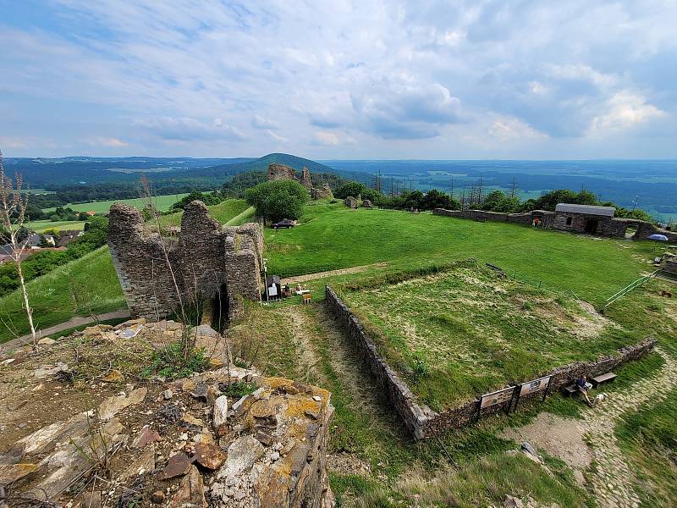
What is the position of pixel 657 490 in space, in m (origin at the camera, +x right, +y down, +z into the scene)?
(7.05, 5.22, 6.50)

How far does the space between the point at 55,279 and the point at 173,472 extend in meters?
26.7

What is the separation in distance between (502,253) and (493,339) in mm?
13424

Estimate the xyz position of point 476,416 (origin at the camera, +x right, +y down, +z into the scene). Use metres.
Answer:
(3.76, 4.43, 8.06)

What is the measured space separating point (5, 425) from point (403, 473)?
23.4ft

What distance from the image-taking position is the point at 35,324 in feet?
49.7

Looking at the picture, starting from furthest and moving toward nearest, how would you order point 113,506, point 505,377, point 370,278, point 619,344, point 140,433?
point 370,278
point 619,344
point 505,377
point 140,433
point 113,506

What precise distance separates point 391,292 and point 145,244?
12.1 meters

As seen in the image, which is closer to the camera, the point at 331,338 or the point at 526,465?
the point at 526,465

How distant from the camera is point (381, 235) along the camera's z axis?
27766 mm

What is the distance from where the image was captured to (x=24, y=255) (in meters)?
40.8

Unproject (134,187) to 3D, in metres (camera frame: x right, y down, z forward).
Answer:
(-5.20, -1.70, 7.53)

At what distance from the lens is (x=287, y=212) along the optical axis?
36.3m

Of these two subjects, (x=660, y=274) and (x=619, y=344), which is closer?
(x=619, y=344)

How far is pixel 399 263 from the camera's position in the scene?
2103 centimetres

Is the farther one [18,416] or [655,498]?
[655,498]

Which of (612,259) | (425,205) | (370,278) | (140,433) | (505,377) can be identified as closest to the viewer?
(140,433)

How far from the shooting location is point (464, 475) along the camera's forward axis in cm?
648

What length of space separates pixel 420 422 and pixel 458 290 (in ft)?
31.0

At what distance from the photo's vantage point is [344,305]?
13406mm

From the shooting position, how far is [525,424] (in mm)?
8117

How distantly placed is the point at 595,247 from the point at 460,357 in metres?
21.1

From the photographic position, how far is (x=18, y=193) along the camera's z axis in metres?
6.90
